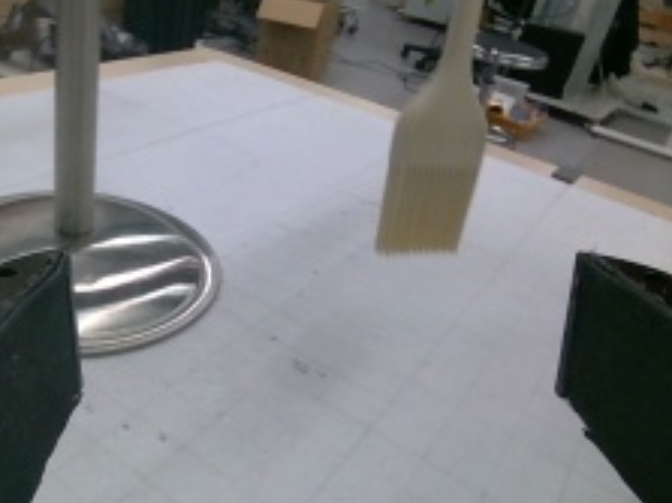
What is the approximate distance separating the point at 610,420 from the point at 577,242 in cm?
40.6

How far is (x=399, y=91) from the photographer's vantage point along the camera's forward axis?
3.172 metres

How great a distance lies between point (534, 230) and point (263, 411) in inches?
11.24

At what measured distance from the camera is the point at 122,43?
248.6 cm

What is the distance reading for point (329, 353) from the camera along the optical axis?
0.984 ft

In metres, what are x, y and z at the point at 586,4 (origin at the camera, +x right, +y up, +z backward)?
(1.250, 1.250, -3.475)

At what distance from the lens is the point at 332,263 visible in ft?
1.222

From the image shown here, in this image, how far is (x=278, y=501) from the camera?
221mm

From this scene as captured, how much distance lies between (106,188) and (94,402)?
18.7cm

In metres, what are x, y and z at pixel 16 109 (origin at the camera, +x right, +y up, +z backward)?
(-0.240, 0.107, -0.468)

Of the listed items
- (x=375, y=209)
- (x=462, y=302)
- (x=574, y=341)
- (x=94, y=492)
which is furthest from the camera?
(x=375, y=209)

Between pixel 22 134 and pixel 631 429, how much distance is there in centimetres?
44.3

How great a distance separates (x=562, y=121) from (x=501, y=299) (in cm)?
324.4

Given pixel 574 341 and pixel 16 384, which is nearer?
pixel 16 384

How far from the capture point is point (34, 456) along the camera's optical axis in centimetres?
7.8

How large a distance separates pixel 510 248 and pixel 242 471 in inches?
10.73

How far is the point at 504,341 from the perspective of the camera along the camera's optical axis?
0.343 m

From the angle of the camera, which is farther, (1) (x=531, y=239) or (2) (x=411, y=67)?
(2) (x=411, y=67)

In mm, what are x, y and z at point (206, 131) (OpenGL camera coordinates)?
(-104, 96, -512)

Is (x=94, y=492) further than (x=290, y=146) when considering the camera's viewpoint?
No

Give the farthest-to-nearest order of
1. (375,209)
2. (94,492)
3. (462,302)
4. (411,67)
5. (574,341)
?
(411,67) → (375,209) → (462,302) → (94,492) → (574,341)

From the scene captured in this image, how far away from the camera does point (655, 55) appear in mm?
4019

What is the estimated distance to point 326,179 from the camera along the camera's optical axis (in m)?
0.478
